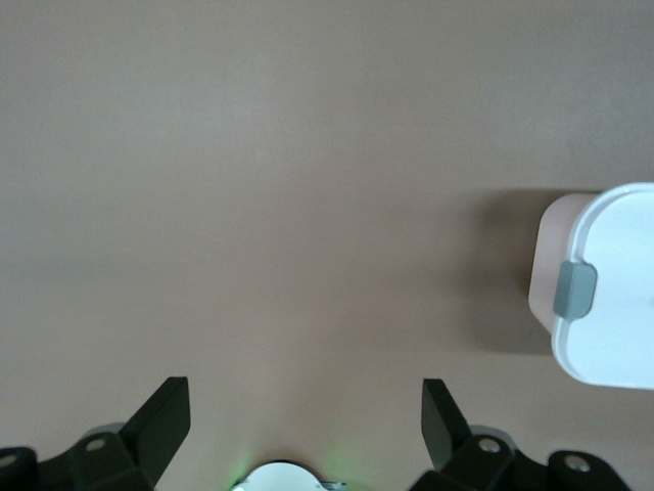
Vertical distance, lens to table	23.1 inches.
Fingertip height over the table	17.4 inches.
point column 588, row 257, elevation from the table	6.4 inches.
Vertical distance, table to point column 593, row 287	6.4 inches.
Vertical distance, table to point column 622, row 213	6.4 inches.
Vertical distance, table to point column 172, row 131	0.0 inches.
